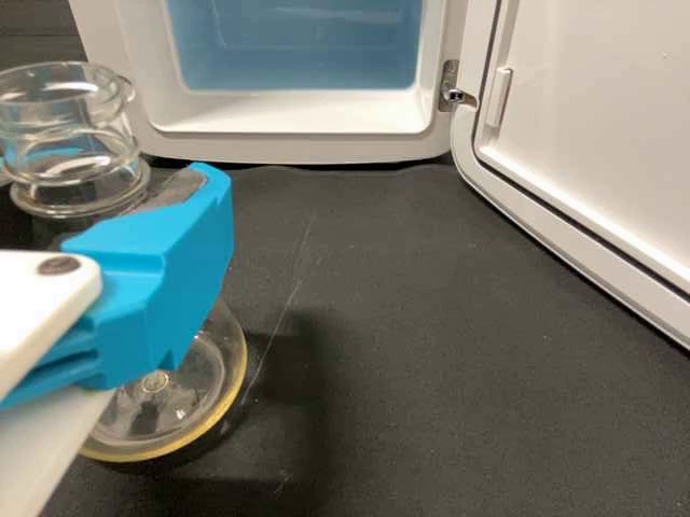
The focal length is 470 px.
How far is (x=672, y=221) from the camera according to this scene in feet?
0.675

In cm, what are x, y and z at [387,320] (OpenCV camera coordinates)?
(2.4, 3.2, 24.2)

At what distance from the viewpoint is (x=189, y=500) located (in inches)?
6.78

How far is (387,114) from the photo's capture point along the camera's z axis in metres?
0.375

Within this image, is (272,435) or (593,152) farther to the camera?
(593,152)

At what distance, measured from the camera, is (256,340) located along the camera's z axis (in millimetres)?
231

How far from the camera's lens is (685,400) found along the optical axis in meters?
0.205

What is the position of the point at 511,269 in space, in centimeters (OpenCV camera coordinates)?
(9.9, 0.6, 27.2)

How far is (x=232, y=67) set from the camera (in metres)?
0.454

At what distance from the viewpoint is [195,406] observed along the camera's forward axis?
17.3cm

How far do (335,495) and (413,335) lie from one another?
3.40 inches

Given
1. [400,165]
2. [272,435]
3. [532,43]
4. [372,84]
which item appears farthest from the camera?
[372,84]

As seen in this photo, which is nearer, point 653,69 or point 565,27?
point 653,69

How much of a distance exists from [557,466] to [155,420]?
0.152 metres

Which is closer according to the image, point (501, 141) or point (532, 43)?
point (532, 43)

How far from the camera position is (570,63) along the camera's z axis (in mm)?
237

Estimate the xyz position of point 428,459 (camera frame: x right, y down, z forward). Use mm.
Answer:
(34, 78, 185)

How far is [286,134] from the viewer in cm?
35.8

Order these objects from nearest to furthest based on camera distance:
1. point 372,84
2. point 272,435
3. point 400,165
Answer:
point 272,435 → point 400,165 → point 372,84

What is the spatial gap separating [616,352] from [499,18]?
0.190 metres

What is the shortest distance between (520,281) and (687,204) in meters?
0.088

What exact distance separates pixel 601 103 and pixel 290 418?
0.205m

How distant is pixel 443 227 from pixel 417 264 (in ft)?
0.140
